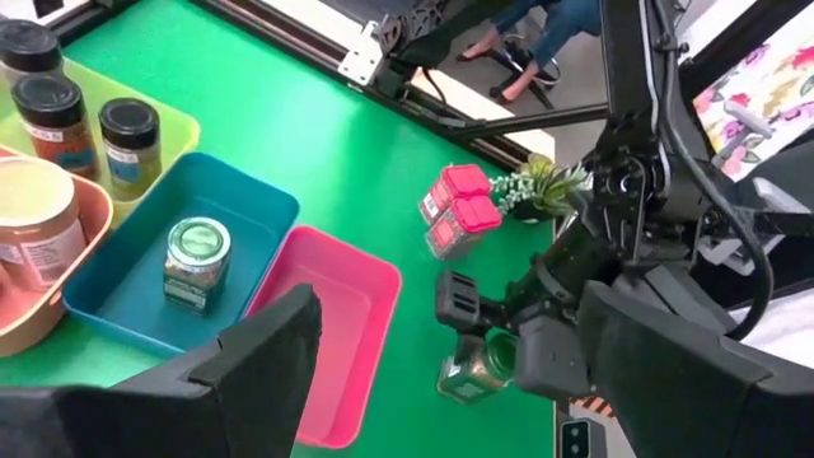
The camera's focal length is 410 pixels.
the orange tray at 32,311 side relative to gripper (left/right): Left
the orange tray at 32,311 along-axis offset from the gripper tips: 14.8 centimetres
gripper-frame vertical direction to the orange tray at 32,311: Down
